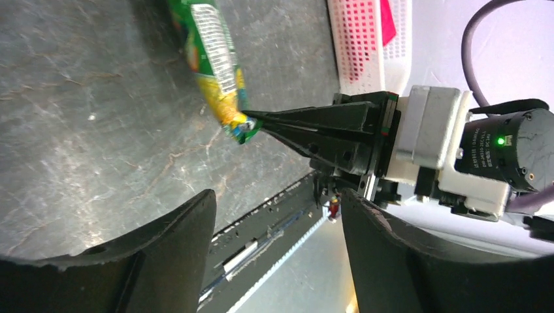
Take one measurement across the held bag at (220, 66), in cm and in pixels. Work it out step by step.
Actual size ~ 3.3 cm
Endpoints: (195, 75), (237, 60)
Apparent size = sqrt((237 - 195)**2 + (75 - 60)**2) = 45 px
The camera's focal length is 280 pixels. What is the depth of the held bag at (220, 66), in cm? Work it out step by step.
Distance = focal length * actual size / apparent size = 280 * 3.3 / 45 = 20.5 cm
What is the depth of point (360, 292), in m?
0.11
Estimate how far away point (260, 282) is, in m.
0.44
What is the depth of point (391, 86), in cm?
66.0
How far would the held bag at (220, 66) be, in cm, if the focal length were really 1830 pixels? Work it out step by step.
Distance = focal length * actual size / apparent size = 1830 * 3.3 / 45 = 134.2 cm
